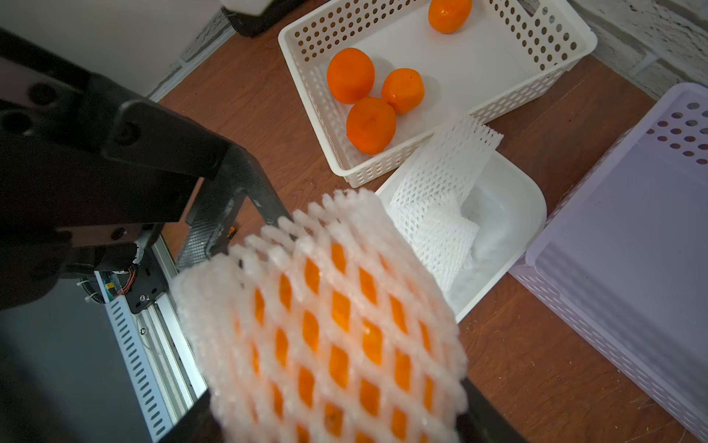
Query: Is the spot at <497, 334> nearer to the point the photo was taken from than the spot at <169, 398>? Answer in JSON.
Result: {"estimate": true}
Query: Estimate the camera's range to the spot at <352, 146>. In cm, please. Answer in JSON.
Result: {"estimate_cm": 39.6}
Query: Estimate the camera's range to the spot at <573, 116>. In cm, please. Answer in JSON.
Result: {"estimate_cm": 34.4}
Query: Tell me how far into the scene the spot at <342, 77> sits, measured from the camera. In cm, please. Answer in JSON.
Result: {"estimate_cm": 36.9}
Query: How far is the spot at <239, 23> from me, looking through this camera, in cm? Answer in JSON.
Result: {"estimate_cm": 46.7}
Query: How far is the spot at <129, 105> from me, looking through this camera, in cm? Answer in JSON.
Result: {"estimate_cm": 7.9}
